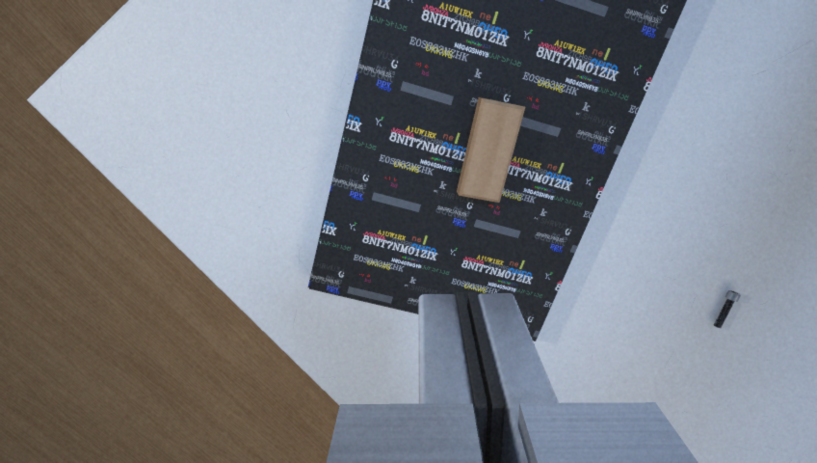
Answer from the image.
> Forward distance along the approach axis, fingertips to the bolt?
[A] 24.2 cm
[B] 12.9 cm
B
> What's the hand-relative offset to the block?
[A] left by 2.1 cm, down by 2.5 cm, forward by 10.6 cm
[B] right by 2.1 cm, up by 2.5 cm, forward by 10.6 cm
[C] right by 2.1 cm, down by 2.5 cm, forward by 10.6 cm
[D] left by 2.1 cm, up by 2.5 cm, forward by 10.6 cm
B
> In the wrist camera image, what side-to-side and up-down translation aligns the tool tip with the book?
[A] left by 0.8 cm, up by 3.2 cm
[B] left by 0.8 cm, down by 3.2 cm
A
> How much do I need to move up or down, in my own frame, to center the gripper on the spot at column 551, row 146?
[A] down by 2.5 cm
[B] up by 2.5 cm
B
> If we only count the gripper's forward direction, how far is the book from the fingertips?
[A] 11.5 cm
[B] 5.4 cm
A
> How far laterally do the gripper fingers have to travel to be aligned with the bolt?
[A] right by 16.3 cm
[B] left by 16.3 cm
A
